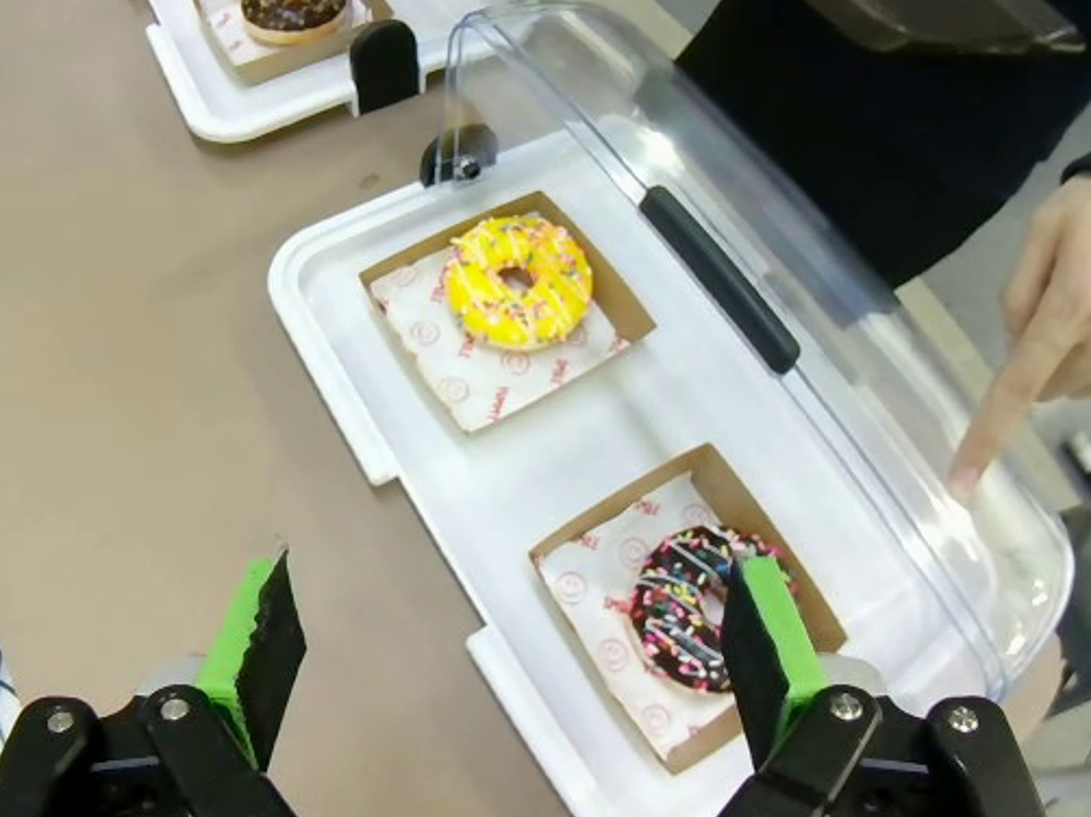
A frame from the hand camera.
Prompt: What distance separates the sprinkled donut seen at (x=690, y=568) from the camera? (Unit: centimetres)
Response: Close to 40.4 centimetres.

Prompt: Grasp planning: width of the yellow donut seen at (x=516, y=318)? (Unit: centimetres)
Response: It's about 9.2 centimetres across.

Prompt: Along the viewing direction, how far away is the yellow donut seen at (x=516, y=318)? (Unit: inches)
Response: 19.1 inches or so.

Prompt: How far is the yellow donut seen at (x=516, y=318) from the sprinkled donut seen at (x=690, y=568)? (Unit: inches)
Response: About 7.2 inches apart.

